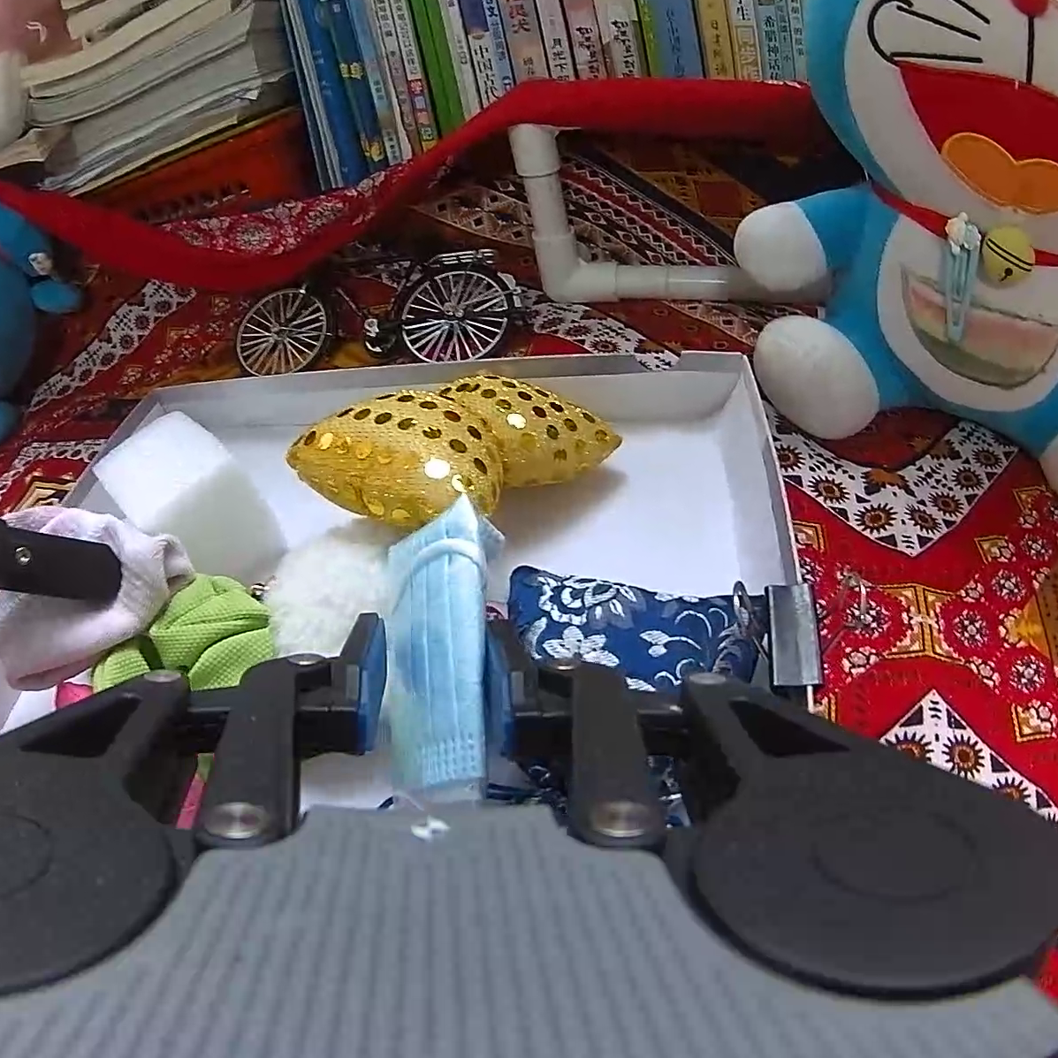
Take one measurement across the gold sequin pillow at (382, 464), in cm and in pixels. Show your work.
True span ~ 6.7 cm
Endpoints: (302, 479), (496, 443)
Apparent span = sqrt((496 - 302)**2 + (479 - 443)**2) = 197 px
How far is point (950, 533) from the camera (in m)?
0.194
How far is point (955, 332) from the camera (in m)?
0.193
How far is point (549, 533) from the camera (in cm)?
24.7
